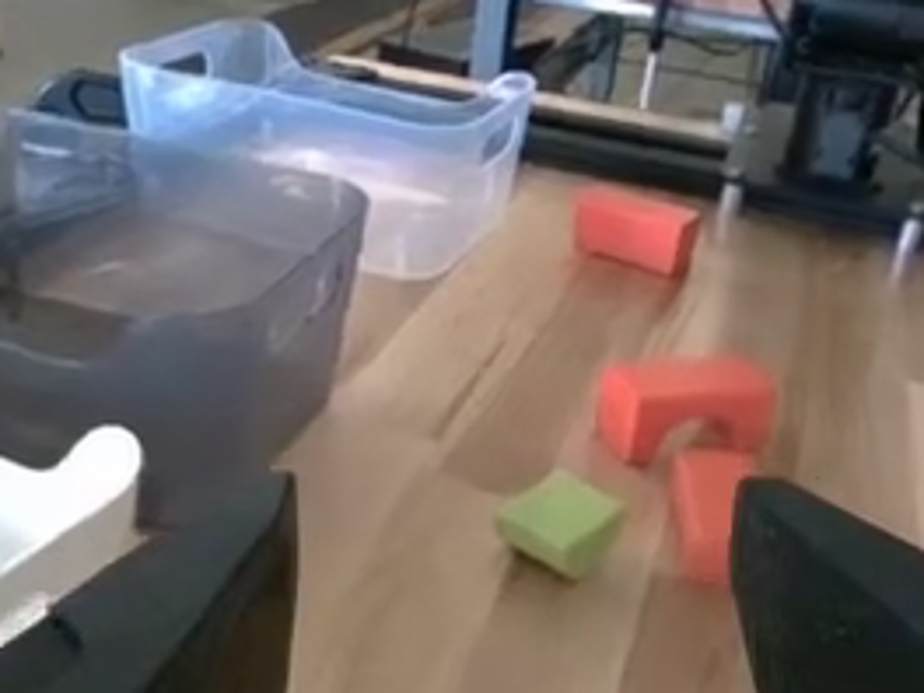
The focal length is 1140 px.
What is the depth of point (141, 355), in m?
0.334
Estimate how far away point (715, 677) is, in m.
0.336
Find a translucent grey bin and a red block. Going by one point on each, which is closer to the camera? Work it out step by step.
Translucent grey bin: pixel (54, 278), depth: about 52.2 cm
Red block: pixel (638, 232), depth: about 60.3 cm
Comparison: 52.2 < 60.3
Closer to the camera: translucent grey bin
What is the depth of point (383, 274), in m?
0.571
